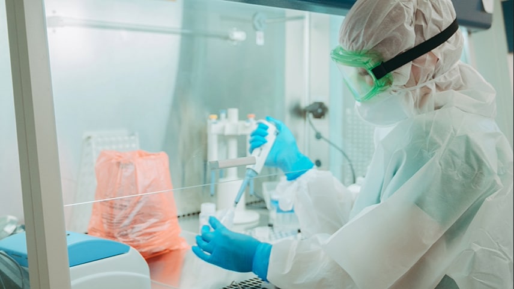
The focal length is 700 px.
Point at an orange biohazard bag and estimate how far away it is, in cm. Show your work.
Location: (136, 202)
Edges: (114, 151), (157, 255)
Apparent size = sqrt((157 - 114)^2 + (255 - 151)^2) = 113 px
True size: about 29.8 cm
Distance = focal length * true size / apparent size = 700 * 29.8 / 113 = 184.6 cm
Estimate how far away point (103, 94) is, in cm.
210.6
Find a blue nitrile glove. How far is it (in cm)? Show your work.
Location: (232, 250)
Edges: (196, 236), (268, 263)
Apparent size = sqrt((268 - 196)^2 + (263 - 236)^2) = 77 px
True size: about 17.7 cm
Distance = focal length * true size / apparent size = 700 * 17.7 / 77 = 160.9 cm
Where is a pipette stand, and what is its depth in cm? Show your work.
Location: (229, 150)
Edges: (226, 110), (236, 229)
Apparent size = sqrt((236 - 226)^2 + (229 - 110)^2) = 119 px
True size: about 35.5 cm
Distance = focal length * true size / apparent size = 700 * 35.5 / 119 = 208.8 cm
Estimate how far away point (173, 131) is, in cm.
223.4
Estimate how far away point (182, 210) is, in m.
2.15
